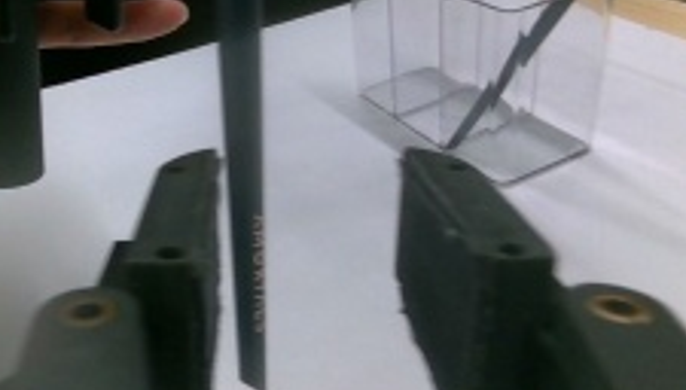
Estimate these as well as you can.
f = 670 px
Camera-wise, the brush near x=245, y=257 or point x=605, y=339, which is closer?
point x=605, y=339
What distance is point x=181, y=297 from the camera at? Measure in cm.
7.3cm
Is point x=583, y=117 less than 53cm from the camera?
yes
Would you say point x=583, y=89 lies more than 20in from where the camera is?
no
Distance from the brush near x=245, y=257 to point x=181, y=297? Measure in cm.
4.0cm
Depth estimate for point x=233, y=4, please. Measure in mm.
98mm
